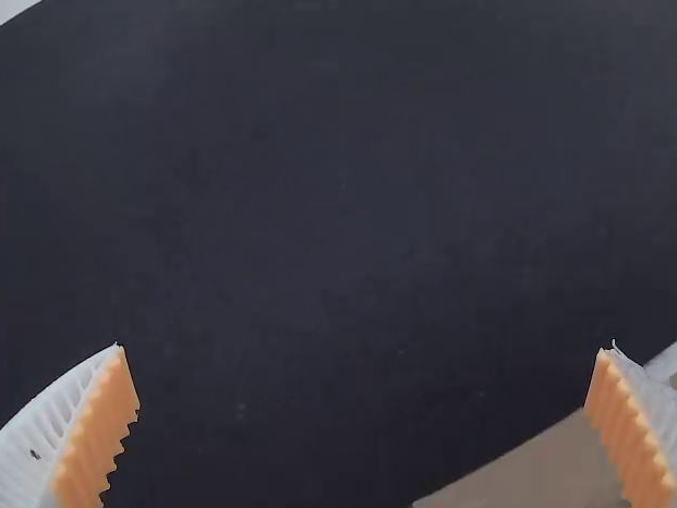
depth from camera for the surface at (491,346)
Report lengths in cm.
32.4 centimetres
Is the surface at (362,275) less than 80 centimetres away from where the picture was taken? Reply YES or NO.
YES
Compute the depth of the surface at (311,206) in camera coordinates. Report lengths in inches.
15.3 inches
